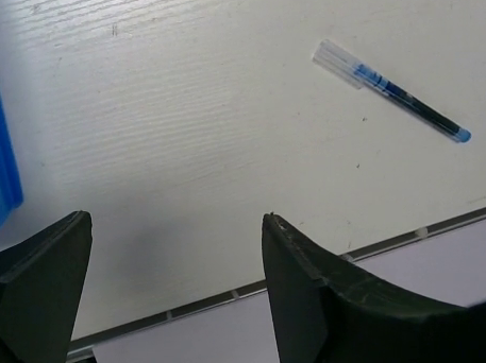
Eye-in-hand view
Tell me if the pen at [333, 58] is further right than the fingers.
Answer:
Yes
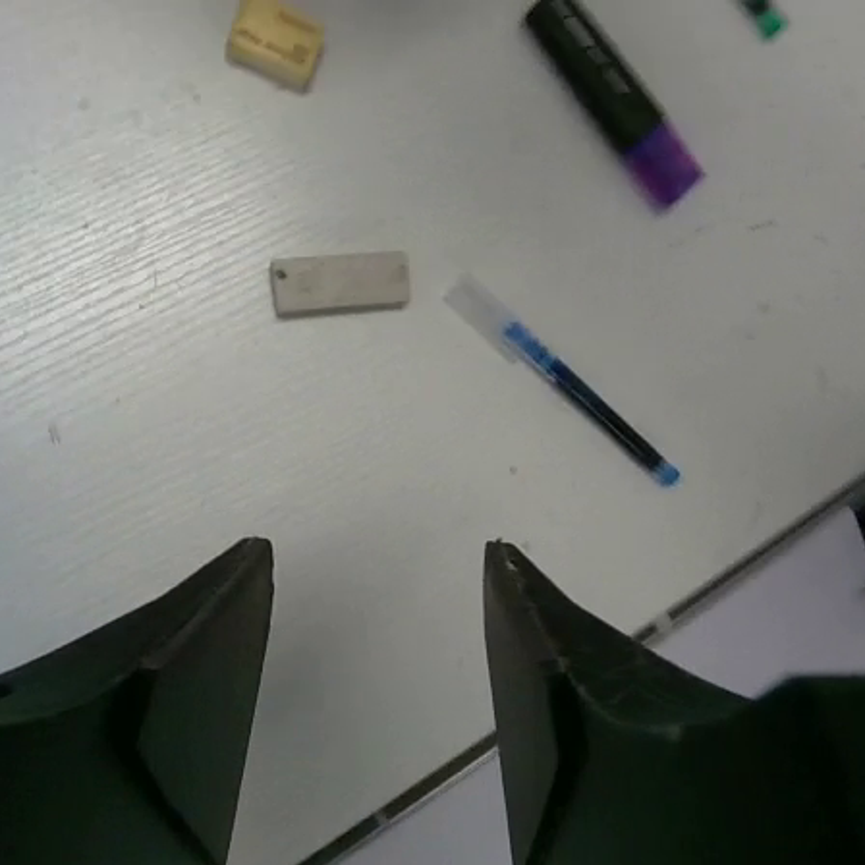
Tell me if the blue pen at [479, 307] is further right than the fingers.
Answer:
Yes
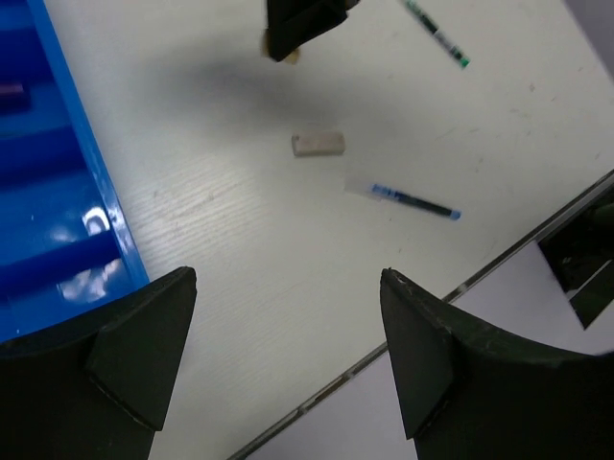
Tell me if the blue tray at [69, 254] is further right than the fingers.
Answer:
No
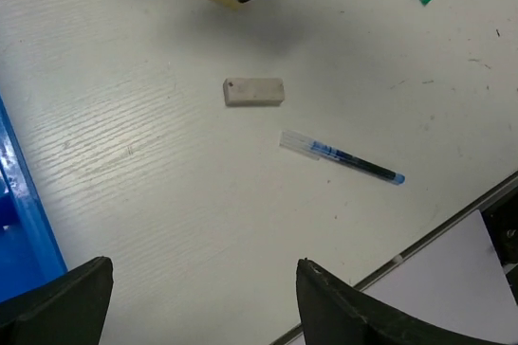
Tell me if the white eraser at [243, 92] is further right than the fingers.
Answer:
Yes
